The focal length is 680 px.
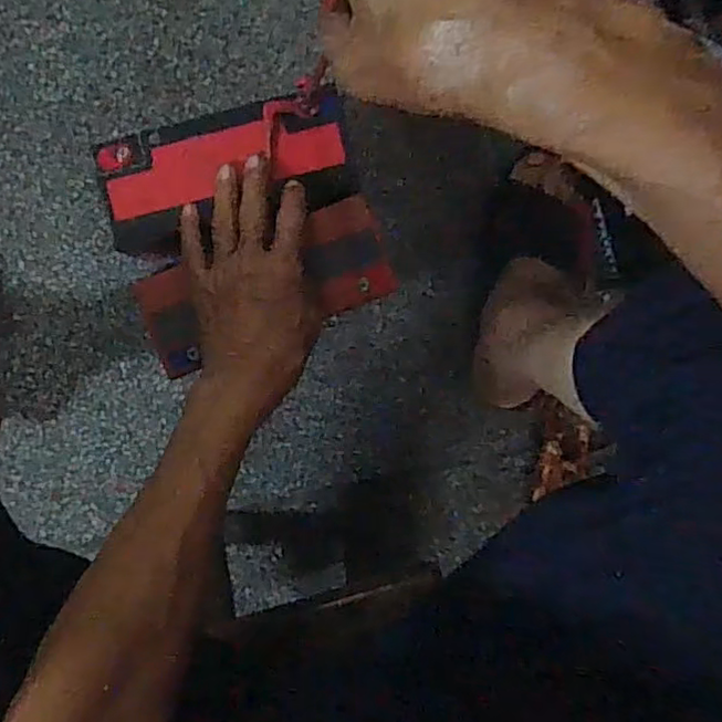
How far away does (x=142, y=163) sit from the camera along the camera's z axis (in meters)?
0.455

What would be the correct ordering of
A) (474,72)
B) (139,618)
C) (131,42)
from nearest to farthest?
1. (474,72)
2. (139,618)
3. (131,42)

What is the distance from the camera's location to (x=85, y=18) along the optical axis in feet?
1.952

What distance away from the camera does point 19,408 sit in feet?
2.009

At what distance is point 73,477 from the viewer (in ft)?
2.053

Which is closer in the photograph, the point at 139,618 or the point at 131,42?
the point at 139,618

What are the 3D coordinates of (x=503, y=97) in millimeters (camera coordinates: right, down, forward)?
(39, -78, 211)

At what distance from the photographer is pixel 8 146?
591 millimetres

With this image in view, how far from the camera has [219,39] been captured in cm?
61.6

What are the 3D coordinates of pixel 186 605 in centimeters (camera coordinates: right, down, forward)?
(-8.7, 11.9, 32.4)

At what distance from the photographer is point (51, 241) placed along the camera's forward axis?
1.990 feet

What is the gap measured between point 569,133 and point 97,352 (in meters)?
0.523

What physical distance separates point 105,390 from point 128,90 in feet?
0.937

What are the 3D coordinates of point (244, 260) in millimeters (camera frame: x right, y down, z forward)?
(-77, -64, 427)

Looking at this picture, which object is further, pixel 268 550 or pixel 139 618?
pixel 268 550

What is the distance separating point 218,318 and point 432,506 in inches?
13.20

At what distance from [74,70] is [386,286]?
14.57 inches

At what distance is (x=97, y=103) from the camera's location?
60.3 cm

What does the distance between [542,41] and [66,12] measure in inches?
21.93

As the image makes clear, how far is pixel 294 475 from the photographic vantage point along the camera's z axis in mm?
669

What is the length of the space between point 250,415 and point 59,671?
16.6cm

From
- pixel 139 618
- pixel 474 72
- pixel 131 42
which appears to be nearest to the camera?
pixel 474 72
